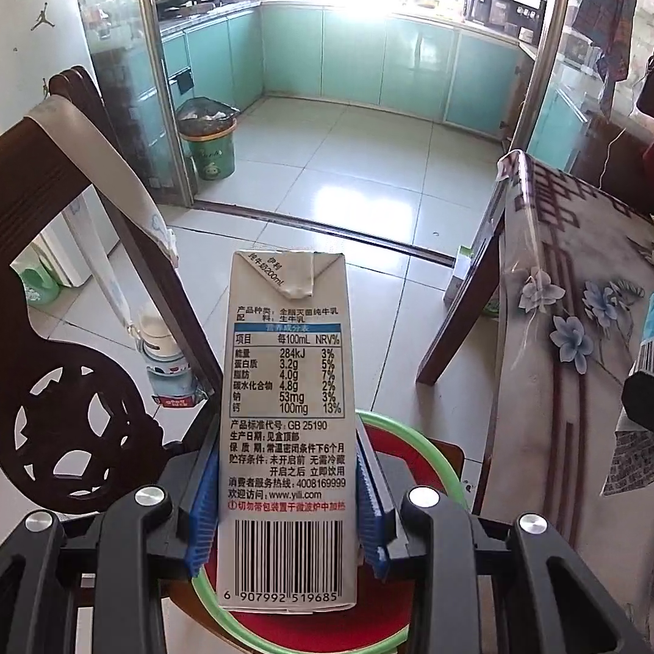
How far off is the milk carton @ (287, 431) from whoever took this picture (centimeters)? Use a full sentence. From the lens, the milk carton @ (287, 431) is about 9.8 centimeters away.
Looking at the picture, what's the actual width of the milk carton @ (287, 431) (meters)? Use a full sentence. A grasp on the milk carton @ (287, 431) requires a jaw opening of about 0.037 meters.
